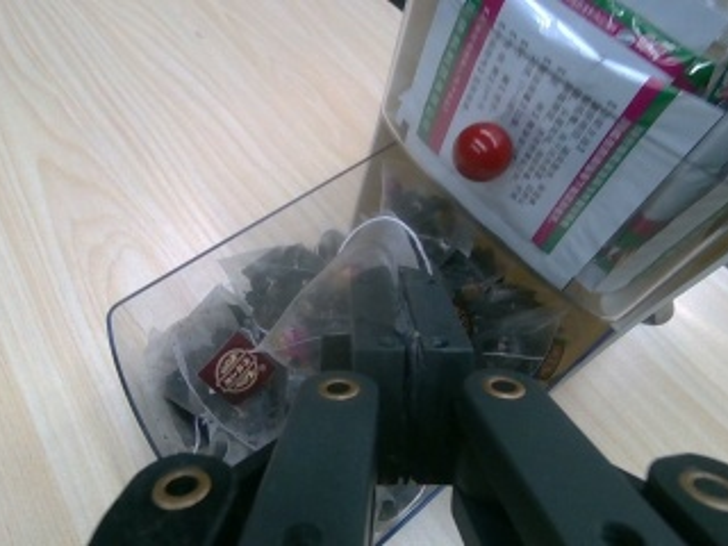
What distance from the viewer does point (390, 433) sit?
0.269ft

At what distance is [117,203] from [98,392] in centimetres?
11.6

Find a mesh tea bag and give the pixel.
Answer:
(324, 299)

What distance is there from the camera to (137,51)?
364 mm

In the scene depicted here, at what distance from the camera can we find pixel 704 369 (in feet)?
0.967

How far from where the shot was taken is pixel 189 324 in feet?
0.556

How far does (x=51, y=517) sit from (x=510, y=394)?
197 mm

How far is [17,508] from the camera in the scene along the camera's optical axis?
18.5 centimetres

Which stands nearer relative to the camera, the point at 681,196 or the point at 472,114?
the point at 681,196

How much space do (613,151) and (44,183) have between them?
0.291 metres

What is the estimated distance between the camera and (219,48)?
38.4cm

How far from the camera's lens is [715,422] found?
0.901 feet

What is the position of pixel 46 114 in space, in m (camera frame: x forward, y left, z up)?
(0.309, 0.205, 0.102)

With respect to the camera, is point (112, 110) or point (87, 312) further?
point (112, 110)

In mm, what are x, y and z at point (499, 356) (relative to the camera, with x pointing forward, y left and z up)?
(202, -55, -34)

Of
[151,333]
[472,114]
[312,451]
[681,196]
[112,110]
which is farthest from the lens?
[112,110]

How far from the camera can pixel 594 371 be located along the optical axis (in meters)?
0.278

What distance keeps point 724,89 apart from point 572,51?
0.124 feet

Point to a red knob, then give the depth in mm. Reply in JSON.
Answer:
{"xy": [483, 151], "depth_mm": 143}
